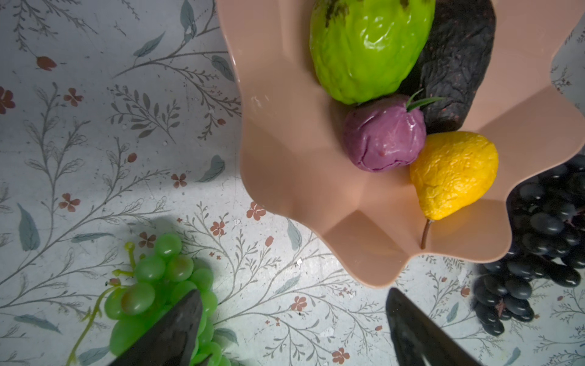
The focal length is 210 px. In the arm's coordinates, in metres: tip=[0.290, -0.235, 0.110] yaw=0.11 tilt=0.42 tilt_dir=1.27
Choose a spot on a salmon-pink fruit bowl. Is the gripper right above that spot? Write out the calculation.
Salmon-pink fruit bowl: pixel (360, 209)
Going straight down, the gripper lands at: (274, 231)
Offset right in the image ≈ 0.069 m
Offset up in the image ≈ 0.023 m
Image right, in the arm's axes = (cos(yaw), sin(yaw)) = (cos(0.11), sin(0.11)) = (0.994, 0.110)
Image up, in the arm's axes = (-sin(yaw), cos(yaw)) = (-0.110, 0.994)
Move = offset right × image right + offset up × image up = 0.069 × (0.994, 0.110) + 0.023 × (-0.110, 0.994) = (0.066, 0.030) m
New position = tip + move = (0.290, -0.235) + (0.066, 0.030) = (0.356, -0.205) m
Distance to move = √(0.066² + 0.030²) = 0.072 m
Lined up (within 0.02 m)? 0.072 ≥ 0.02, so no
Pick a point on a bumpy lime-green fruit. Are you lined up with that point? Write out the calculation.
Bumpy lime-green fruit: pixel (368, 36)
Going straight down, the gripper lands at: (274, 231)
Offset right in the image ≈ 0.045 m
Offset up in the image ≈ 0.121 m
Image right, in the arm's axes = (cos(yaw), sin(yaw)) = (cos(0.11), sin(0.11)) = (0.994, 0.110)
Image up, in the arm's axes = (-sin(yaw), cos(yaw)) = (-0.110, 0.994)
Move = offset right × image right + offset up × image up = 0.045 × (0.994, 0.110) + 0.121 × (-0.110, 0.994) = (0.031, 0.125) m
New position = tip + move = (0.290, -0.235) + (0.031, 0.125) = (0.321, -0.110) m
Distance to move = √(0.031² + 0.125²) = 0.129 m
Lined up (within 0.02 m)? 0.129 ≥ 0.02, so no
